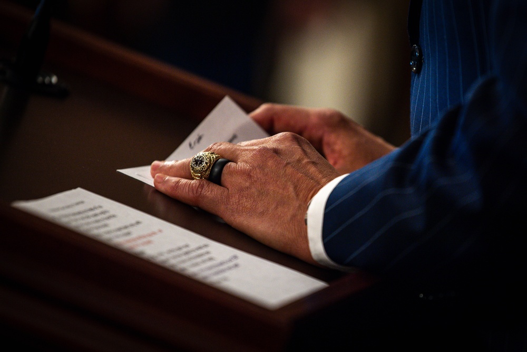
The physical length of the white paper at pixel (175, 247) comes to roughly 25.3 cm.
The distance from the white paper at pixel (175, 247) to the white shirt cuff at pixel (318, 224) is 14.0 cm.
